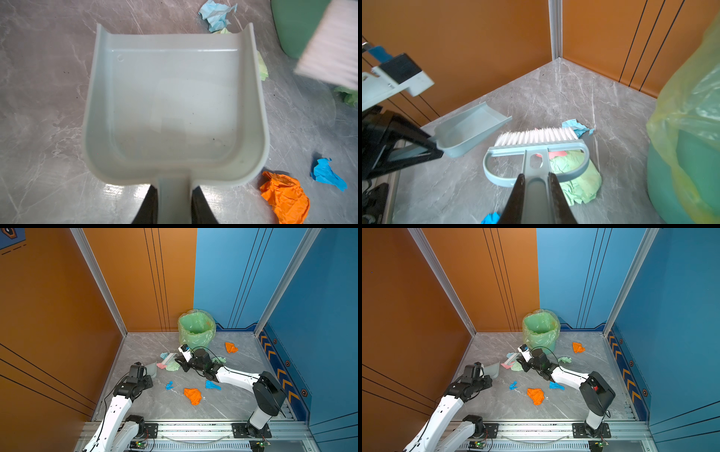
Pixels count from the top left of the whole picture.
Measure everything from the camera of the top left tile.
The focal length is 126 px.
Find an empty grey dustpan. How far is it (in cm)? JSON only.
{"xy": [174, 97], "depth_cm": 10.6}
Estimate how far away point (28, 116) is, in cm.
17.7
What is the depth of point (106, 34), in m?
0.108
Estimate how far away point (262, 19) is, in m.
0.298
